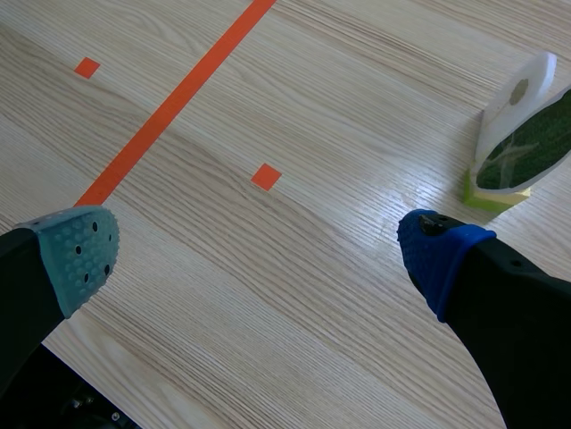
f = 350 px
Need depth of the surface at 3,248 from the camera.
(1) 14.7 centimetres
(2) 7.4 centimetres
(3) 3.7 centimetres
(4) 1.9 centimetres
(2)
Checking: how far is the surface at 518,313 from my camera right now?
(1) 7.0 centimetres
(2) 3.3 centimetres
(1)
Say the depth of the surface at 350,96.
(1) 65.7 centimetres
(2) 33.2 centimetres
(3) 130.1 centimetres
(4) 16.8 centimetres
(2)
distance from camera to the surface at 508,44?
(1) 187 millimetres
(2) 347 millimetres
(2)
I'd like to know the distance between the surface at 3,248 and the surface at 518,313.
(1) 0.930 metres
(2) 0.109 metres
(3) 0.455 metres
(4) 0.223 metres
(2)
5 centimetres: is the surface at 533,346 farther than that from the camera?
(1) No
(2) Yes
(2)
